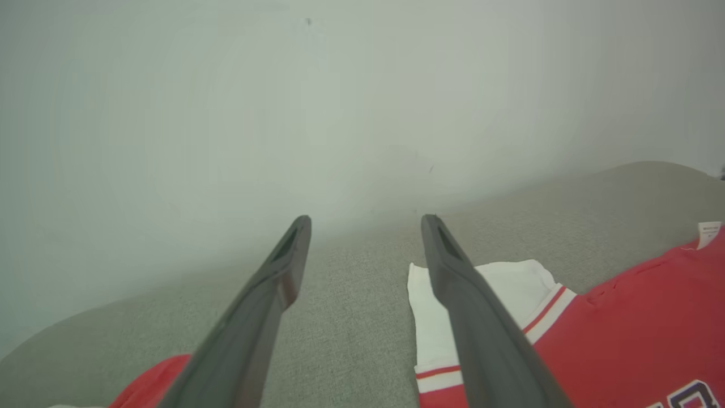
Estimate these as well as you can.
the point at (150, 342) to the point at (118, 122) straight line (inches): 10.5
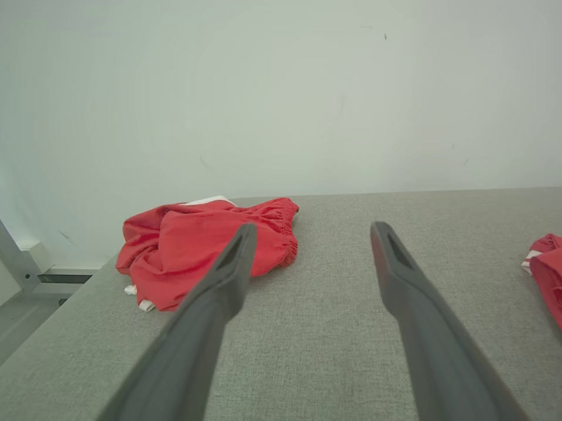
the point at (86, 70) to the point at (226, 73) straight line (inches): 12.1
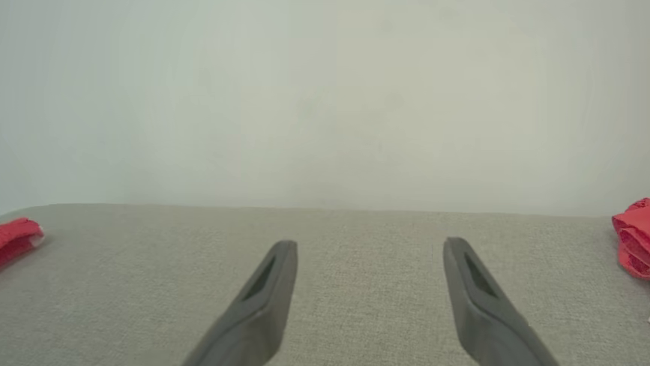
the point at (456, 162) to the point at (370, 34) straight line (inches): 7.9
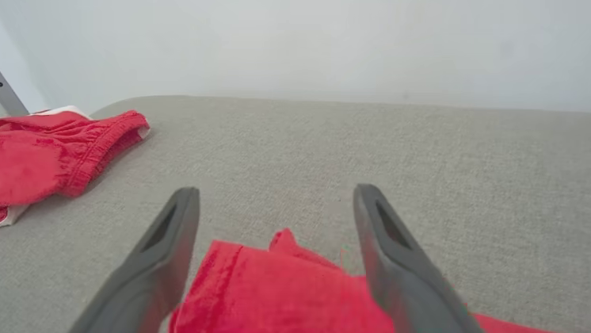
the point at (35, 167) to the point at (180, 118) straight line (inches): 6.8
